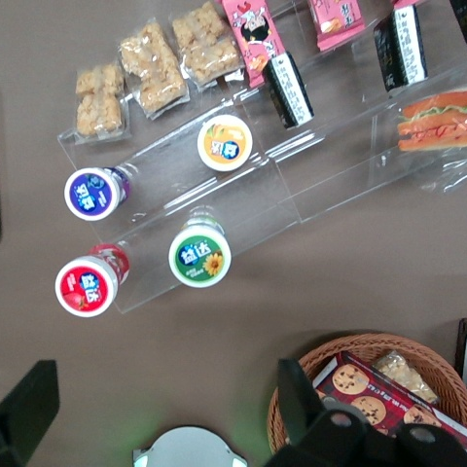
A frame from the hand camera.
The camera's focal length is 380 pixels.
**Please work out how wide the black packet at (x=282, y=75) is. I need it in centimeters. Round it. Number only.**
3

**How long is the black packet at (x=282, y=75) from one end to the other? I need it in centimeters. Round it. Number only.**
7

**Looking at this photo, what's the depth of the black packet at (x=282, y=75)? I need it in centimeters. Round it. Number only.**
38

